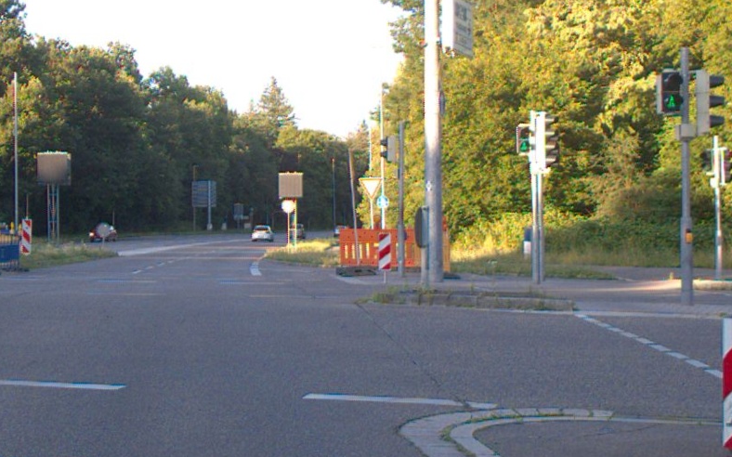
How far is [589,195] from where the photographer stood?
63.2 metres

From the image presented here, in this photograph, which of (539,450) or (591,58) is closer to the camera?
(539,450)

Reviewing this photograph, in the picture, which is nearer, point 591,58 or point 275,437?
point 275,437

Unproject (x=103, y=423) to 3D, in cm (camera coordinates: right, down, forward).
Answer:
(-184, 130, 1042)

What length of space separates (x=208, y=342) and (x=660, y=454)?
7.53 metres

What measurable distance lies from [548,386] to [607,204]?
44.5 meters

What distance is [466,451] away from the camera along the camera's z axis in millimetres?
9519

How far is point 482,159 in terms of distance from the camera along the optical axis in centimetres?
6061

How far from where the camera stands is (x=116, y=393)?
1190cm

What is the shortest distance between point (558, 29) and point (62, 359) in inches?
2070

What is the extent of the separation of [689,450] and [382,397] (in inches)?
116

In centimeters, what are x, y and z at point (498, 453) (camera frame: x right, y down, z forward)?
(81, 131, 939)

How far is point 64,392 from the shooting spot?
12.0 m

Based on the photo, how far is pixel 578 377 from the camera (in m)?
13.3

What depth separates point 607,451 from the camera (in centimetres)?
946

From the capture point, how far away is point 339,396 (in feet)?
38.9

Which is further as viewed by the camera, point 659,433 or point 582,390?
point 582,390

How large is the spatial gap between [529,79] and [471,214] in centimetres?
560

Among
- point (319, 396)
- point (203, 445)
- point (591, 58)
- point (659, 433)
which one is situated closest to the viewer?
point (203, 445)

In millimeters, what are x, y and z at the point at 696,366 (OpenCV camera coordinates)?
(2969, 1188, 14016)

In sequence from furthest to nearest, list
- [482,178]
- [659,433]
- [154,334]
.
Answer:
[482,178] → [154,334] → [659,433]

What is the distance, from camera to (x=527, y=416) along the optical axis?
1093cm

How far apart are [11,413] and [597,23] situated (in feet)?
182
